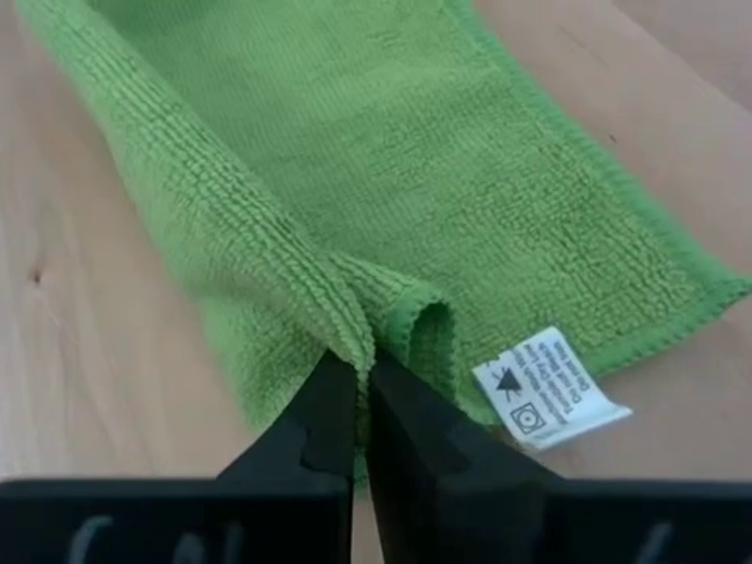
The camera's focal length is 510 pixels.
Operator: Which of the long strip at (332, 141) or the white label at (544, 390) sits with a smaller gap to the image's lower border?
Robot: The white label
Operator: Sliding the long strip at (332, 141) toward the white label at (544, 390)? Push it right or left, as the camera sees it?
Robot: Right
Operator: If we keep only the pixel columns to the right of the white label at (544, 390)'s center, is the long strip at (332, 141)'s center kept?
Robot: No
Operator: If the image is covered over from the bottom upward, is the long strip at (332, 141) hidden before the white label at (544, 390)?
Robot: No
